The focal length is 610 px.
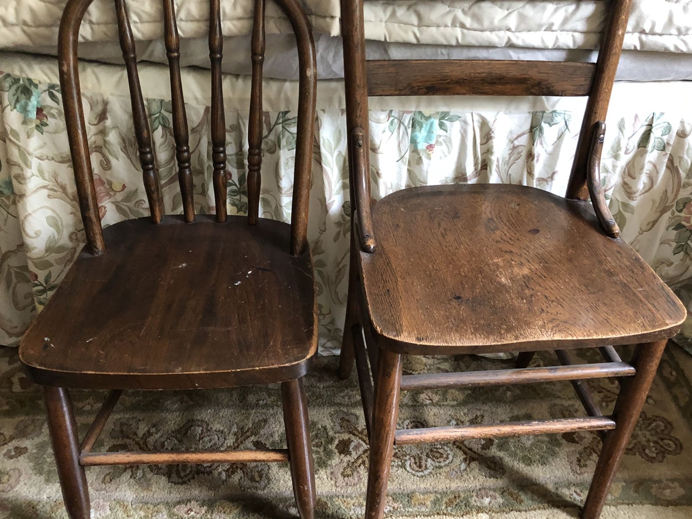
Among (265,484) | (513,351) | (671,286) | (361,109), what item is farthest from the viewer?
(671,286)

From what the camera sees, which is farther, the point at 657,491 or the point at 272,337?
the point at 657,491

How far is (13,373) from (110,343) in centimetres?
63

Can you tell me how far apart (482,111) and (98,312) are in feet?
2.20

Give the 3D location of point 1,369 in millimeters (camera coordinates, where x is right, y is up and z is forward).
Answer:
(-701, -225, 1257)

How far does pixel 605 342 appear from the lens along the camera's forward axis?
2.39ft

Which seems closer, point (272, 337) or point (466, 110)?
point (272, 337)

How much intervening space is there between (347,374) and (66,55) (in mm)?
739

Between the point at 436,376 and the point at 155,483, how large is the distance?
0.55 meters

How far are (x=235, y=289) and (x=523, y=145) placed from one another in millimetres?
560

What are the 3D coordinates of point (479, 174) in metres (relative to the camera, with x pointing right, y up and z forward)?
(0.24, 0.15, 1.08)

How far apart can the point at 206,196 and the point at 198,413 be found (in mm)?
411

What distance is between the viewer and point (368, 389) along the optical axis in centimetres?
94

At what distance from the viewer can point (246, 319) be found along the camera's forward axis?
799 millimetres

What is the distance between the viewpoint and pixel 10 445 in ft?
3.60

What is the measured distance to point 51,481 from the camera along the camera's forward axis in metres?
1.04

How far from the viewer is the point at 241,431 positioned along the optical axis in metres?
1.12

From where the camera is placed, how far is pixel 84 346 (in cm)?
76

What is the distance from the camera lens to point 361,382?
965 millimetres

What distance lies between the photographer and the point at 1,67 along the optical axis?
980 millimetres

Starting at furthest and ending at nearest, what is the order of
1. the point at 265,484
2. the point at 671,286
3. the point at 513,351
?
the point at 671,286 → the point at 265,484 → the point at 513,351

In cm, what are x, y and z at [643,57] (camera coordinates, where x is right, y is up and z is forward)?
(48, 33, 98)

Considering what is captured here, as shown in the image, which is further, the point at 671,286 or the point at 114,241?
the point at 671,286
